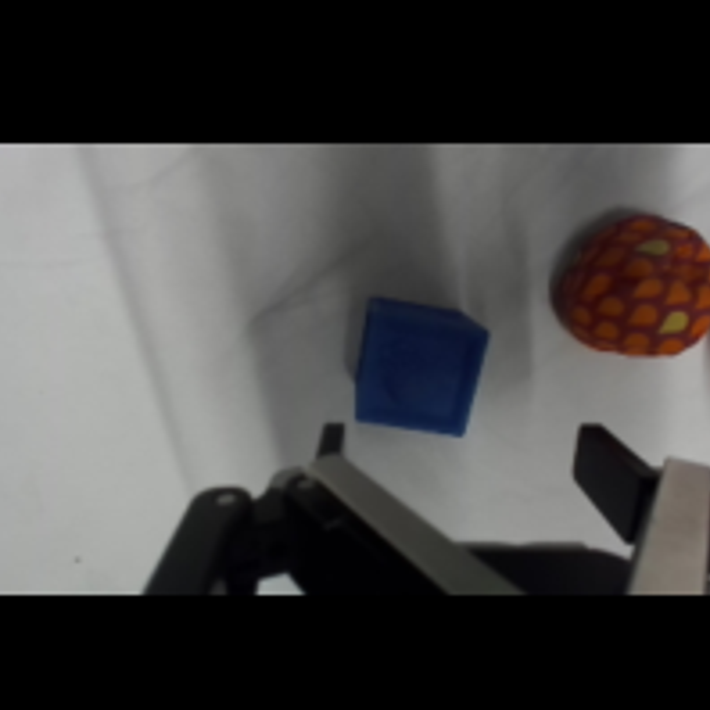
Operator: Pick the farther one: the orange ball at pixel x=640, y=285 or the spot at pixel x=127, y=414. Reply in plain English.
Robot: It's the spot at pixel x=127, y=414.
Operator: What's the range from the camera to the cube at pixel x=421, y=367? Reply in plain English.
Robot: 206 mm.
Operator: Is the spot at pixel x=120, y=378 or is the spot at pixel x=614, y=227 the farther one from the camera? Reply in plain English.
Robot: The spot at pixel x=120, y=378, I'd say.
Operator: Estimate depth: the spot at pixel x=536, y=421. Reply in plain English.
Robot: The camera is 267 mm from the spot at pixel x=536, y=421.
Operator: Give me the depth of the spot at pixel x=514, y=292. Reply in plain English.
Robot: I'd estimate 247 mm.
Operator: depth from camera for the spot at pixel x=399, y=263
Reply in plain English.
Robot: Maybe 245 mm.
